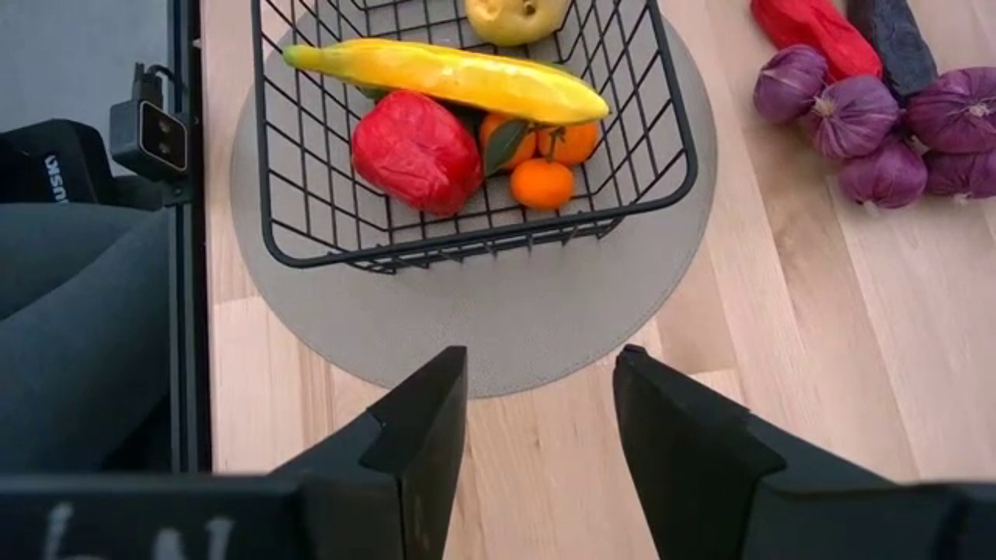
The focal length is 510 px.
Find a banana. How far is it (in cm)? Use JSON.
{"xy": [520, 87], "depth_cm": 30.4}
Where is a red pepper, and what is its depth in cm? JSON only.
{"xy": [416, 156], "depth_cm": 32.0}
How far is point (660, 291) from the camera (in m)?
0.357
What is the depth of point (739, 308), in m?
0.352
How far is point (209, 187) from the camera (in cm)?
41.2
